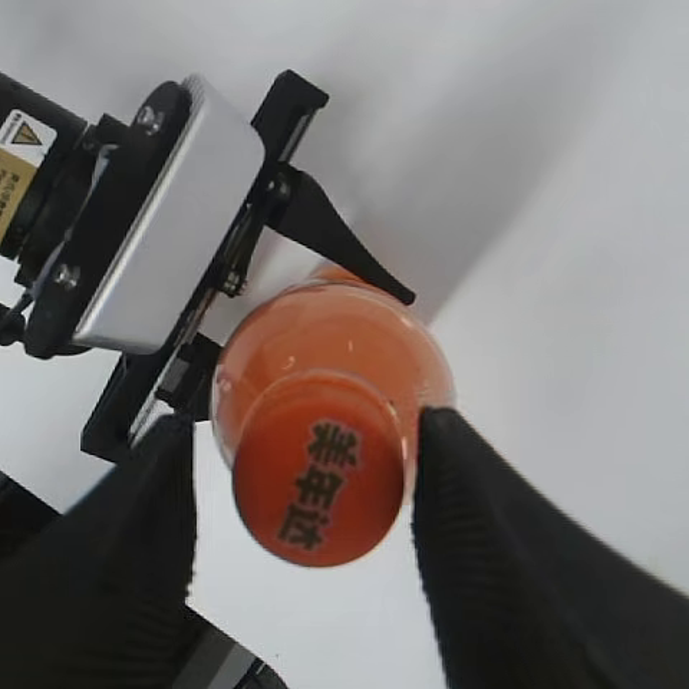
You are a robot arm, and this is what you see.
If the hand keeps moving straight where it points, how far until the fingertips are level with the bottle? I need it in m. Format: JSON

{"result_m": 0.006}

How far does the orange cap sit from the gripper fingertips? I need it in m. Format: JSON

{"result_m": 0.009}

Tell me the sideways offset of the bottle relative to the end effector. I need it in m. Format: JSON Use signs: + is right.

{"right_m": 0.004}

